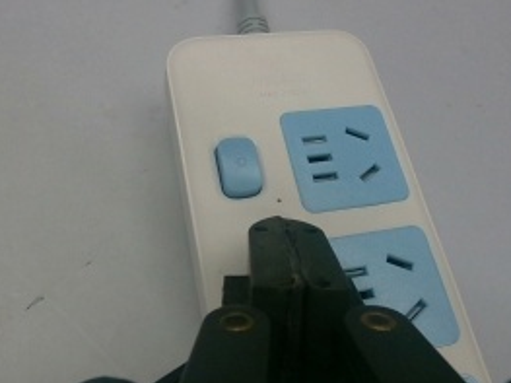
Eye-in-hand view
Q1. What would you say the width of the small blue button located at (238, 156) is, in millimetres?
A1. Around 12 mm

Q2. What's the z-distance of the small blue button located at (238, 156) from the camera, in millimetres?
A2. Around 122 mm

